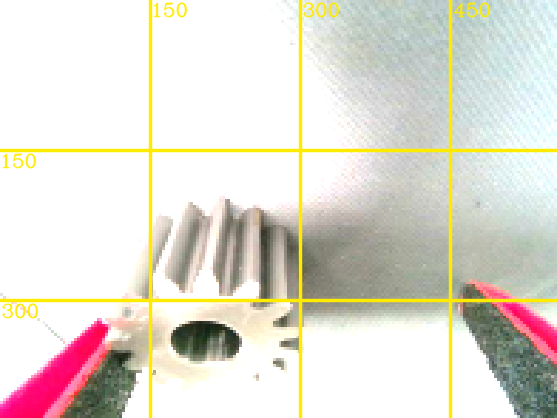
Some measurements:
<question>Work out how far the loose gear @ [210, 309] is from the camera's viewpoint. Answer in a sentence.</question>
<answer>It's roughly 64 millimetres from the lens.</answer>
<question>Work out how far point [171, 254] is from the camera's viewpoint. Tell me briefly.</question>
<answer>Roughly 64 millimetres.</answer>
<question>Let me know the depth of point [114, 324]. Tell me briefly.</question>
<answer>About 65 millimetres.</answer>
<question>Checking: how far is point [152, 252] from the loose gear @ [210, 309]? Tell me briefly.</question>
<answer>Close to 18 millimetres.</answer>
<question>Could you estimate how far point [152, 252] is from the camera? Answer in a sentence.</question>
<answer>I'd estimate 71 millimetres.</answer>
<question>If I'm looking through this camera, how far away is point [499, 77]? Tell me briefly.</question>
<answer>Depth: 68 millimetres.</answer>
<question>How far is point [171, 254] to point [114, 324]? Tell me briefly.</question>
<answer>~18 millimetres</answer>
